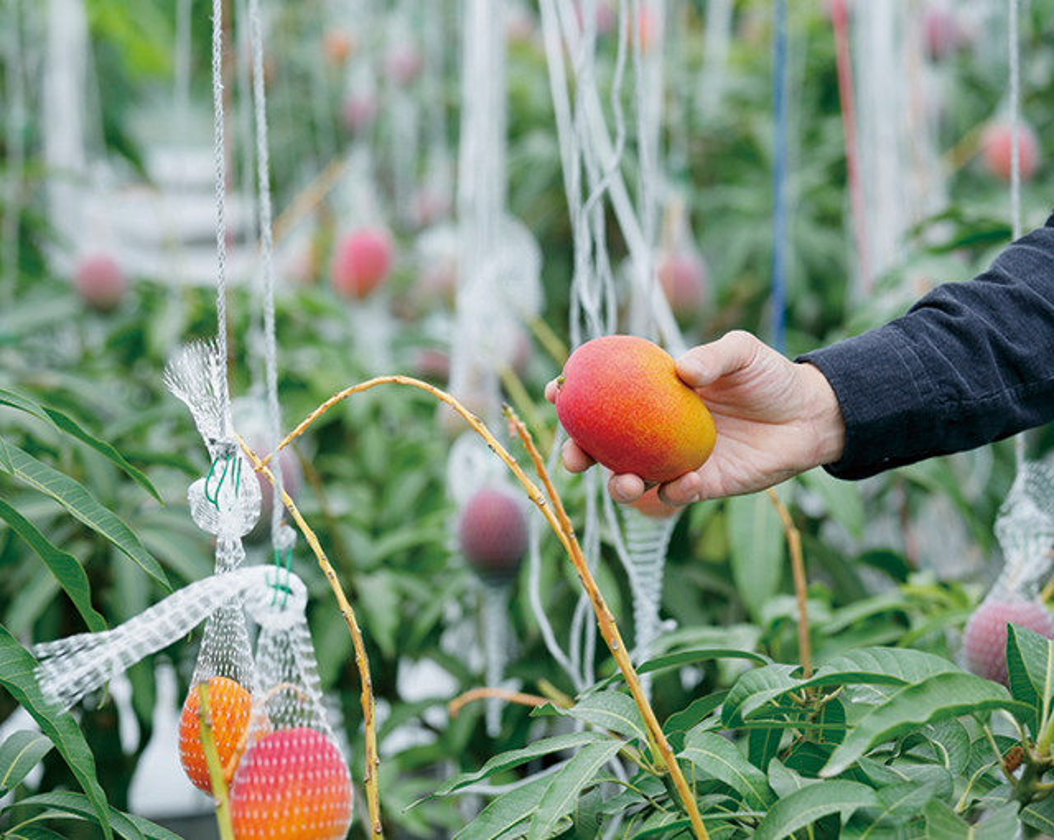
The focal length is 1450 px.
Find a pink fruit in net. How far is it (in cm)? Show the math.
Position in the image: (493, 534)
Endpoints: (489, 488), (498, 582)
Apparent span = sqrt((498 - 489)^2 + (582 - 488)^2) = 94 px
Real span: about 11.4 cm
Depth = focal length * real span / apparent span = 1450 * 11.4 / 94 = 175.9 cm
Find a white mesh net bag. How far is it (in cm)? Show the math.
Position in the image: (228, 524)
Endpoints: (208, 343), (211, 788)
Apparent span = sqrt((211 - 208)^2 + (788 - 343)^2) = 445 px
Real span: about 33.9 cm
Depth = focal length * real span / apparent span = 1450 * 33.9 / 445 = 110.5 cm
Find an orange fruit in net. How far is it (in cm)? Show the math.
Position in the image: (223, 728)
Endpoints: (191, 781), (233, 681)
Apparent span = sqrt((233 - 191)^2 + (781 - 681)^2) = 108 px
Real span: about 8.1 cm
Depth = focal length * real span / apparent span = 1450 * 8.1 / 108 = 108.8 cm
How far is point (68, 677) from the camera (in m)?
1.049
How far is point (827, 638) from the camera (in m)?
1.660
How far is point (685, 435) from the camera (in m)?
1.208
